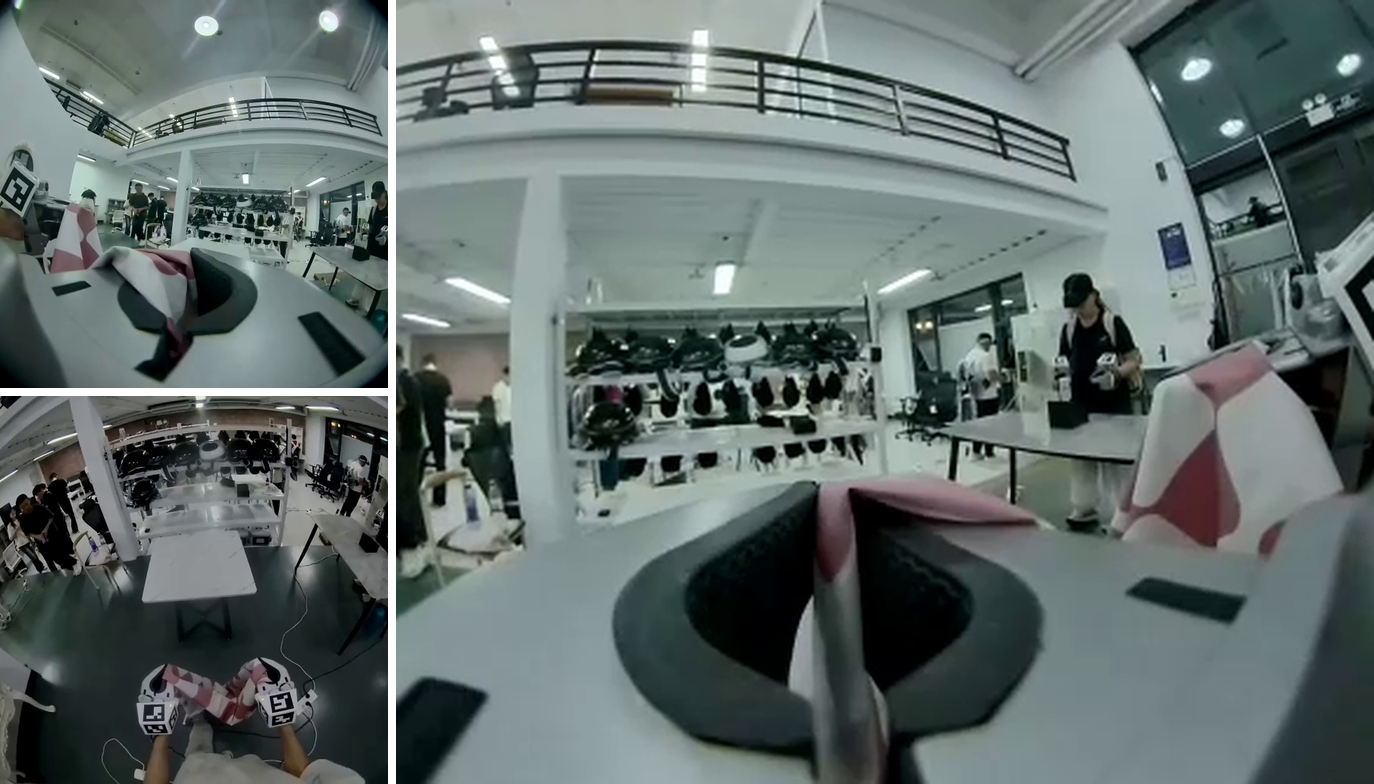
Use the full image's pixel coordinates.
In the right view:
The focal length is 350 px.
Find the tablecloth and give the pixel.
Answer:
(837,648)

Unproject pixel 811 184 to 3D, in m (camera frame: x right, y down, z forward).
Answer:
(-0.442, -1.339, 2.004)

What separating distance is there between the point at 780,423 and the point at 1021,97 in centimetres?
491.2

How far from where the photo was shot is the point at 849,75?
2.270 metres

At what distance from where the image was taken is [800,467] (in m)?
2.787

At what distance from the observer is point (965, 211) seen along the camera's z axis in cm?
281.6

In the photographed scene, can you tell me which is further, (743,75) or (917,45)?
(917,45)

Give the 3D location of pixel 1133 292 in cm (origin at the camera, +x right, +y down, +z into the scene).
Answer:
(291.1, -99.6, 372.6)

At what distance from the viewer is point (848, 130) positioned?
1998 mm

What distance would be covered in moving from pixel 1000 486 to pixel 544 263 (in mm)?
3672

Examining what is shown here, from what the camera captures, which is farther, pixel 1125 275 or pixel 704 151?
pixel 1125 275

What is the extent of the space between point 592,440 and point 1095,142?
5790 mm

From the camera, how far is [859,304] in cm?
235.7

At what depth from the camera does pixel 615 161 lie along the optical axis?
1384 millimetres

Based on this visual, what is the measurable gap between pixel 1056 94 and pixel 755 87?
4.248 meters

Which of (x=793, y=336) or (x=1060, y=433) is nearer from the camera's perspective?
(x=1060, y=433)

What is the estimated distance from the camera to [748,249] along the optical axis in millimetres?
3199

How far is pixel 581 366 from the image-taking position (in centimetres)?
154.1
